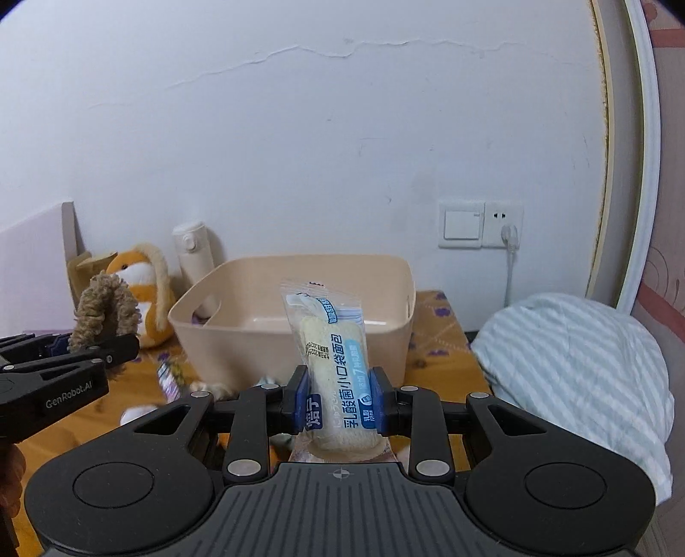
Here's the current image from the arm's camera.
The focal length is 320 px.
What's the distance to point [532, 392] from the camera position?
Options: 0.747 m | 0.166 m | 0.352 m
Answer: 0.352 m
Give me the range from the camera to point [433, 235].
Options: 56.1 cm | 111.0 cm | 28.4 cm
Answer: 56.1 cm
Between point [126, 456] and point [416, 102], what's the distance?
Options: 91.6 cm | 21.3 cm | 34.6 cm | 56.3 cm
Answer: 56.3 cm
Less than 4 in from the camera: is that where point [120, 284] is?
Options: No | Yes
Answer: No
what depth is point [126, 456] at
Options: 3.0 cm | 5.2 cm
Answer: 5.2 cm
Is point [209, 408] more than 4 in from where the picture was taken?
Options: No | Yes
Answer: No
